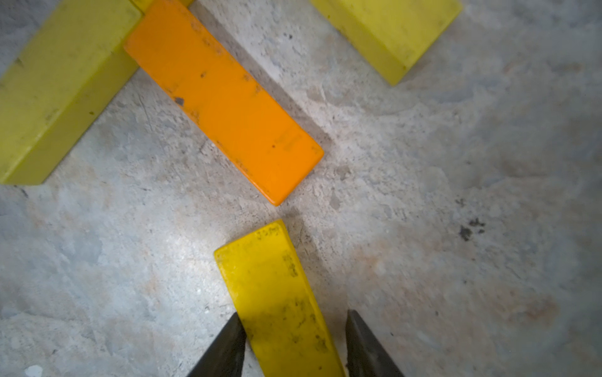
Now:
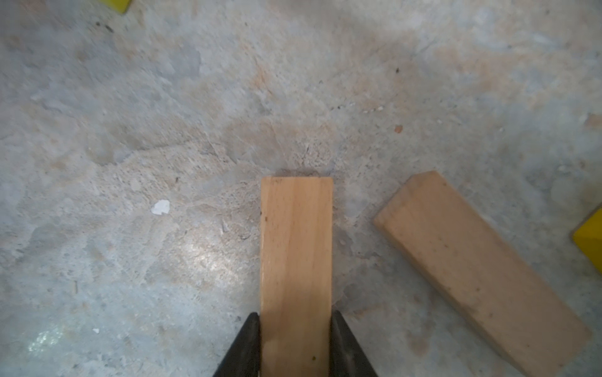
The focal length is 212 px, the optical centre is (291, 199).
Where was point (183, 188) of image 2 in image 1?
[58, 361]
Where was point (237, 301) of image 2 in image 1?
out of view
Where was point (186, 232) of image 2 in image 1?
out of view
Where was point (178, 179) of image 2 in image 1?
[55, 351]
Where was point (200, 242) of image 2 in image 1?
out of view
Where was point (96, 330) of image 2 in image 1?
out of view
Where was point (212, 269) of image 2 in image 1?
out of view
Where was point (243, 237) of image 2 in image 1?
out of view
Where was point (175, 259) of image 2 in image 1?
out of view
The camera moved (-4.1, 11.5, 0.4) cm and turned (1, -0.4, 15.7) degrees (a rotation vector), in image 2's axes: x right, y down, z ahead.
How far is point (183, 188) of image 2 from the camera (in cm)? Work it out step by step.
Match in image 1: (58, 361)
Lens distortion: small, but non-square pixels can throw off triangulation
Depth ≈ 10.5 cm
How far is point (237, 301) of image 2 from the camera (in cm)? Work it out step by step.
Match in image 1: out of view, so can't triangulate
Depth ≈ 10.4 cm
